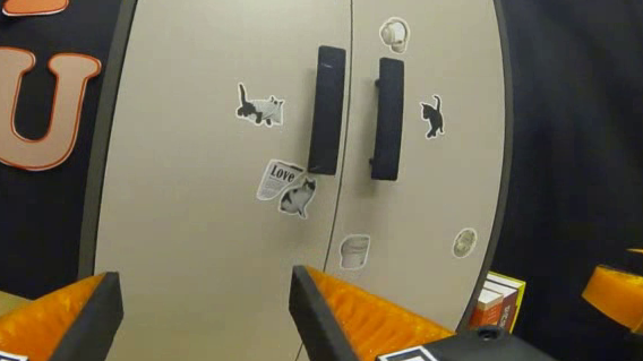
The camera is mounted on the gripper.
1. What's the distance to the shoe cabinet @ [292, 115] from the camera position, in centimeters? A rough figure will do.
The camera is 38 centimeters from the shoe cabinet @ [292, 115].
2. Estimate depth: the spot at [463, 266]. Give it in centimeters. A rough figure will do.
I'd estimate 46 centimeters.
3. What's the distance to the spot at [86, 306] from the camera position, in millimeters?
Its depth is about 105 millimeters.
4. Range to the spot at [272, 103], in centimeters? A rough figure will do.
Roughly 37 centimeters from the viewpoint.
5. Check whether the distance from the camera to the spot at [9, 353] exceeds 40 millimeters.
Yes
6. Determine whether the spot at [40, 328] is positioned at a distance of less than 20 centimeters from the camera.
Yes
